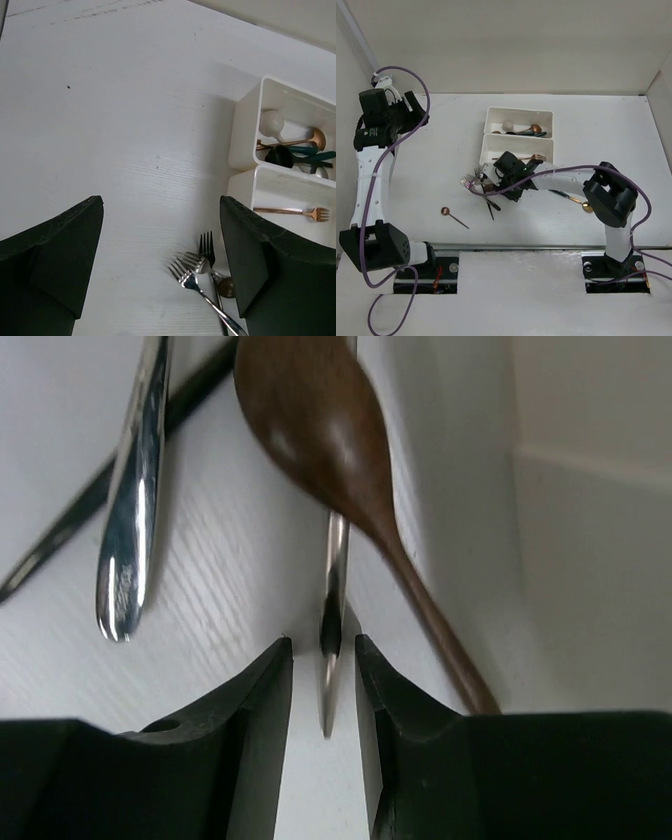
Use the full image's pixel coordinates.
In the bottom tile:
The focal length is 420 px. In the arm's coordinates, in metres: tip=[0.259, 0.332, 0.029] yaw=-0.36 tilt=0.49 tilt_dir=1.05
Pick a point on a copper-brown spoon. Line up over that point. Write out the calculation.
Copper-brown spoon: pixel (315, 420)
Going straight down, the gripper lands at: (323, 644)
Gap right in the image ≈ -0.001 m
Gap up in the image ≈ 0.074 m
Image right, in the arm's axes = (cos(yaw), sin(yaw)) = (cos(-0.36), sin(-0.36)) = (0.936, -0.352)
Image up, in the arm's axes = (-sin(yaw), cos(yaw)) = (0.352, 0.936)
Move = gap right · image right + gap up · image up = -0.001 · (0.936, -0.352) + 0.074 · (0.352, 0.936) = (0.025, 0.070) m
Goal = tip + move = (0.259, 0.332) + (0.025, 0.070) = (0.284, 0.402) m
Distance to move = √(0.025² + 0.070²) = 0.074 m
Lined up before the move (within 0.02 m)? 0.074 ≥ 0.02, so no
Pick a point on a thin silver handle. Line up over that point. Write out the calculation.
Thin silver handle: pixel (333, 576)
Going straight down, the gripper lands at: (323, 644)
Gap right in the image ≈ 0.003 m
Gap up in the image ≈ 0.026 m
Image right, in the arm's axes = (cos(yaw), sin(yaw)) = (cos(-0.36), sin(-0.36)) = (0.936, -0.352)
Image up, in the arm's axes = (-sin(yaw), cos(yaw)) = (0.352, 0.936)
Move = gap right · image right + gap up · image up = 0.003 · (0.936, -0.352) + 0.026 · (0.352, 0.936) = (0.012, 0.023) m
Goal = tip + move = (0.259, 0.332) + (0.012, 0.023) = (0.271, 0.355) m
Distance to move = √(0.012² + 0.023²) = 0.026 m
Lined up before the move (within 0.02 m)? 0.026 ≥ 0.02, so no
